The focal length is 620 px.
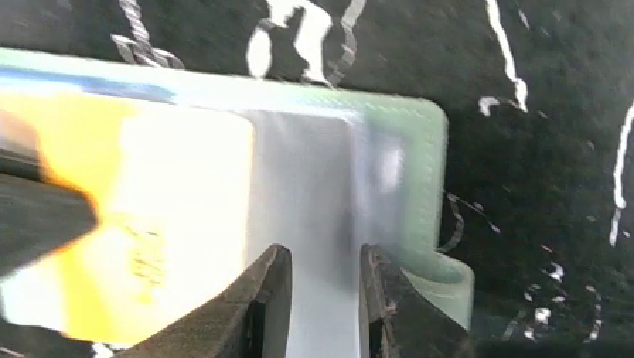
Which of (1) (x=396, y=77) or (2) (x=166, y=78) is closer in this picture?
(1) (x=396, y=77)

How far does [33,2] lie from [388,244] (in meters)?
0.124

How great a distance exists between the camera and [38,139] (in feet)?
0.627

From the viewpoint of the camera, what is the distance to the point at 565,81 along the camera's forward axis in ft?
0.430

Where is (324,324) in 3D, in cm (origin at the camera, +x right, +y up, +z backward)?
(0.3, -4.3, -18.0)

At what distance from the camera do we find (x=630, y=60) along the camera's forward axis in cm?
12.4

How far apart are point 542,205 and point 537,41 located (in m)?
0.039

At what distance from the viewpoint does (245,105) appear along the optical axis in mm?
165

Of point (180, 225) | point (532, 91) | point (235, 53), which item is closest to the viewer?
point (532, 91)

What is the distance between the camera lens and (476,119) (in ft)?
0.468

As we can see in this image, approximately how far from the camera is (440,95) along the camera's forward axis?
0.472 ft

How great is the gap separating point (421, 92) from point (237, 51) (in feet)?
0.164

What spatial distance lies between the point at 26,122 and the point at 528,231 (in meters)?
0.152

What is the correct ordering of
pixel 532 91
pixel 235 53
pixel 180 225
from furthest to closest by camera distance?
pixel 180 225, pixel 235 53, pixel 532 91

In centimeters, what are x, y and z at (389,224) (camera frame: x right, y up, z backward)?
(1.9, -1.2, -16.1)

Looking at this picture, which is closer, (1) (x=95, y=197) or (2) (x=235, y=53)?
(2) (x=235, y=53)

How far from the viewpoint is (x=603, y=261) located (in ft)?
0.471

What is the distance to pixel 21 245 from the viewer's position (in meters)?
0.172

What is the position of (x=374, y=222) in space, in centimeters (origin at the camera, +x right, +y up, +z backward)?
(1.5, -1.2, -16.2)

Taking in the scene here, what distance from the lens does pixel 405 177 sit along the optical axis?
15.5 centimetres
